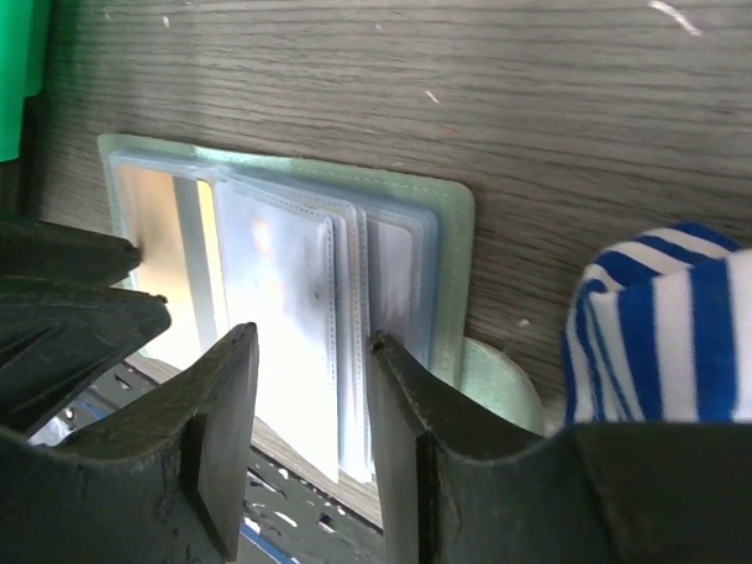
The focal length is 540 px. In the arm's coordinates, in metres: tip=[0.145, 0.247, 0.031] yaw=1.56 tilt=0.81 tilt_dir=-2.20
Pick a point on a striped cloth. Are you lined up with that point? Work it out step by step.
Striped cloth: pixel (706, 331)
Spot straight below the gripper: (340, 321)
Offset right in the picture ≈ 0.085 m
Offset up in the picture ≈ 0.041 m
Picture right, in the arm's axes = (cos(yaw), sin(yaw)) = (cos(1.56), sin(1.56)) = (0.011, 1.000)
Picture up, in the arm's axes = (-sin(yaw), cos(yaw)) = (-1.000, 0.011)
Move = offset right · picture right + offset up · picture up = 0.085 · (0.011, 1.000) + 0.041 · (-1.000, 0.011) = (-0.040, 0.085) m
Target = tip + move = (0.145, 0.247) + (-0.040, 0.085) = (0.105, 0.332) m
Distance to move = √((-0.040)² + 0.085²) = 0.094 m
Lined up (within 0.02 m)? 0.094 ≥ 0.02, so no
